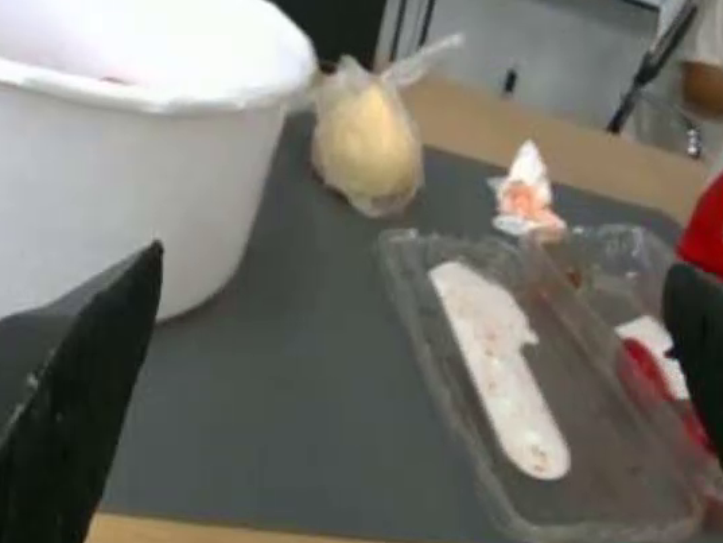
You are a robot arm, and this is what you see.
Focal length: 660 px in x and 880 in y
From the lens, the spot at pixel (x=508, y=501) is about 0.273 metres away.
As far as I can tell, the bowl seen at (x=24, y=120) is 0.225 metres from the camera.
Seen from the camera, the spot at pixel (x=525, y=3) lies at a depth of 3.203 metres.
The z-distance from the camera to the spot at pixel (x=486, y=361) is 0.336 metres.
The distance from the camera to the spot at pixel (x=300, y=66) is 0.323 metres.
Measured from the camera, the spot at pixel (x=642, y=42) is 3.392 metres away.
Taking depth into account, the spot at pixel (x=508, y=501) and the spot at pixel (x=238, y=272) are 0.166 metres apart.
